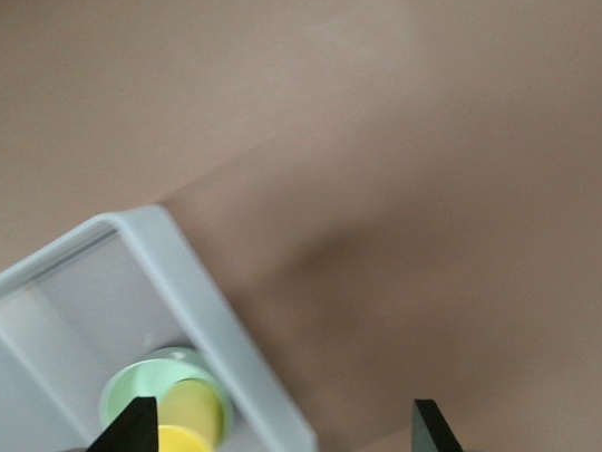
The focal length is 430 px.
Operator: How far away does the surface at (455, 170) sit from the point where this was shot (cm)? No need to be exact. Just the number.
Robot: 39
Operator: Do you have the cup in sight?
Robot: yep
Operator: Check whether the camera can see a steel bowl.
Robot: nope
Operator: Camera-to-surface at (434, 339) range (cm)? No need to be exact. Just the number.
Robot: 43
